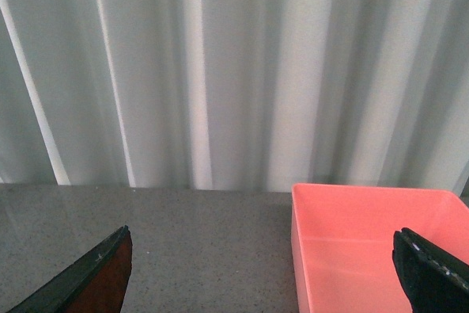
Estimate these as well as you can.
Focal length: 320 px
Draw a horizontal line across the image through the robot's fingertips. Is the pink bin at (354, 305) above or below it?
The pink bin at (354, 305) appears below the robot's fingertips in the image.
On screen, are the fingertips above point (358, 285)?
Yes.
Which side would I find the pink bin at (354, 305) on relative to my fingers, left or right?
For the pink bin at (354, 305), it's right.
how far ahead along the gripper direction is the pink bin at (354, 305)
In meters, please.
The pink bin at (354, 305): 0.199 meters.
